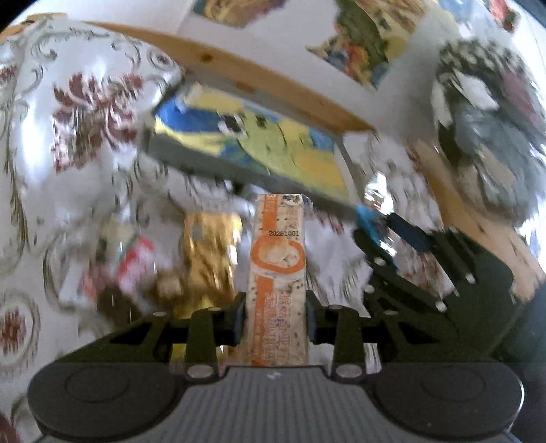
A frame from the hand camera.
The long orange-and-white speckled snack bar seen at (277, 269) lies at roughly 14.1 cm from the camera.
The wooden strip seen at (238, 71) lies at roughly 44.4 cm from the camera.
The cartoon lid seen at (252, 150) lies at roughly 39.6 cm from the camera.
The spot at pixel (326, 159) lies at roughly 50.5 cm from the camera.
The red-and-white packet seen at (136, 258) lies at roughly 20.7 cm from the camera.
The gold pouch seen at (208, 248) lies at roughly 25.4 cm from the camera.
